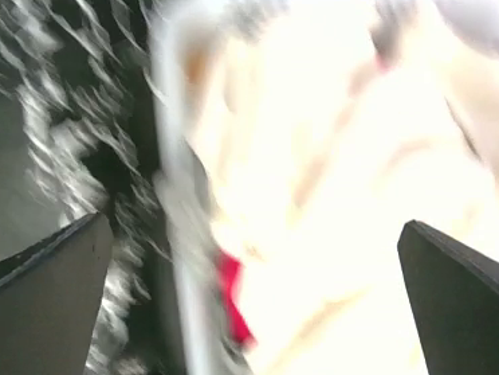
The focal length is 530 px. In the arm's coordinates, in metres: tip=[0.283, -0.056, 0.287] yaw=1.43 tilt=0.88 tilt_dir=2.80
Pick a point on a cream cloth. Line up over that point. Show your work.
Cream cloth: at (326, 151)
Spot straight below the gripper: (190, 192)
Gap right in the image ≈ 0.074 m
Gap up in the image ≈ 0.022 m
Image right, in the arm's axes = (cos(yaw), sin(yaw)) = (cos(1.43), sin(1.43)) = (0.140, 0.990)
Image up, in the arm's axes = (-sin(yaw), cos(yaw)) = (-0.990, 0.140)
Move = gap right × image right + gap up × image up = 0.074 × (0.140, 0.990) + 0.022 × (-0.990, 0.140) = (-0.011, 0.076) m
Target = tip + move = (0.283, -0.056) + (-0.011, 0.076) = (0.272, 0.020) m
Length of the move = √((-0.011)² + 0.076²) = 0.077 m
Already lined up (within 0.02 m)? 0.077 ≥ 0.02, so no
